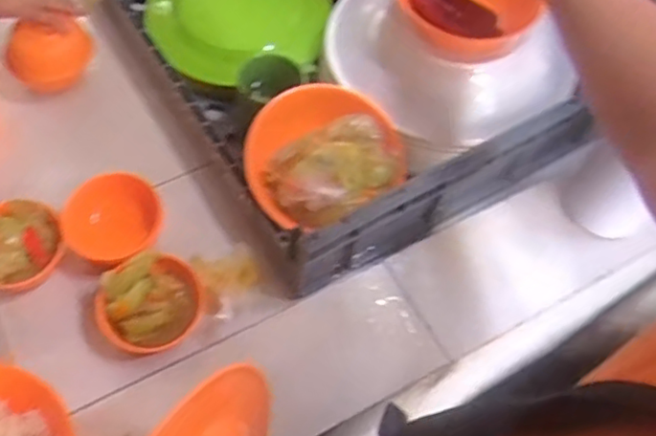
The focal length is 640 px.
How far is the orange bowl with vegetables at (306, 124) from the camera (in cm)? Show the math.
Edges: (242, 155), (405, 155)
Real size ≈ 17.8 cm
Size in the image = 405 - 242 = 163 px
Depth = focal length * real size / size in the image = 640 * 17.8 / 163 = 69.9 cm
